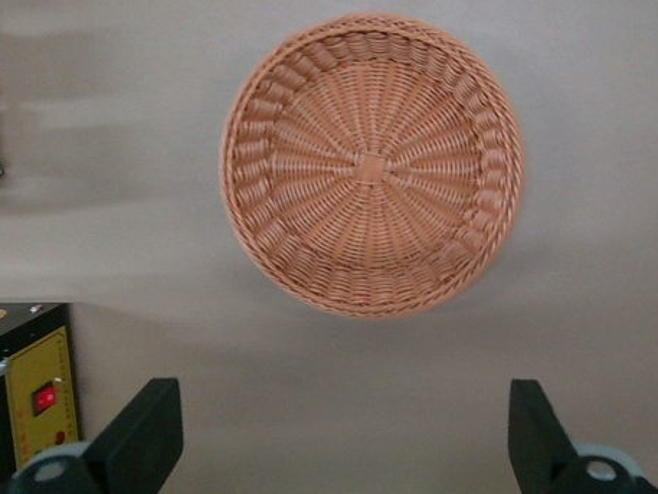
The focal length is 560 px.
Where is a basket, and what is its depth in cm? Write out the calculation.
Pixel: (373, 140)
Edges: (371, 15), (371, 317)
Apparent span = 317 - 15 = 302 px
Real span ≈ 29.1 cm
Distance = focal length · real span / apparent span = 560 · 29.1 / 302 = 54.0 cm
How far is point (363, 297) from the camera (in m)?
0.57
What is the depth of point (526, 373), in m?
0.62
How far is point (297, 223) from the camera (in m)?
0.59
